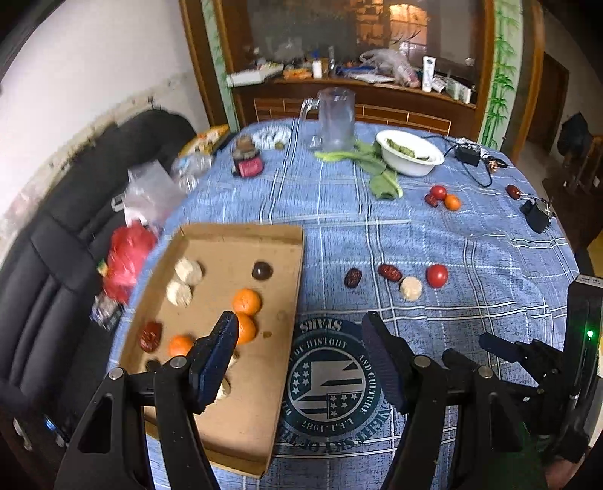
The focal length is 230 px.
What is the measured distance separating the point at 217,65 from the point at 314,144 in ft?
3.714

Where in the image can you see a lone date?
(513,191)

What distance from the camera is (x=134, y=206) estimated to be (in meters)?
0.615

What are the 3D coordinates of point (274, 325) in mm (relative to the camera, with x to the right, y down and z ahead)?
(-30, 84, 262)

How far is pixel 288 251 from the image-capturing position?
0.330 m

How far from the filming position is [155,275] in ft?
0.929

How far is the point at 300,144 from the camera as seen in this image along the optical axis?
1.741 feet

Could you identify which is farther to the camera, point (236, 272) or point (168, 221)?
point (168, 221)

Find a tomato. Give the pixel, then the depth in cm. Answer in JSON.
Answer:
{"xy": [437, 275], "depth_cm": 26.0}

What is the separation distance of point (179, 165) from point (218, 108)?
618mm

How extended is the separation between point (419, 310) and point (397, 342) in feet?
0.685

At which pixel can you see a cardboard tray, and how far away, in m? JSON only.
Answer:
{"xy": [263, 377], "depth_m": 0.224}

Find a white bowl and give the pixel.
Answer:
(411, 153)

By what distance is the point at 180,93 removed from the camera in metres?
1.097

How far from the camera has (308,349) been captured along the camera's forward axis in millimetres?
243

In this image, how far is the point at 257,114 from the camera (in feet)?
3.540

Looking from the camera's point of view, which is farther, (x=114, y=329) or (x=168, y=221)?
(x=114, y=329)

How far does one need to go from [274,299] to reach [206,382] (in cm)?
21.2

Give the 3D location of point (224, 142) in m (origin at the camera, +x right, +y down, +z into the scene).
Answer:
(-0.391, -0.576, 1.052)

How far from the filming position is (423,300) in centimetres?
26.4

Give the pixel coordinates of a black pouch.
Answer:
(537, 215)

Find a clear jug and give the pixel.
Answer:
(335, 119)
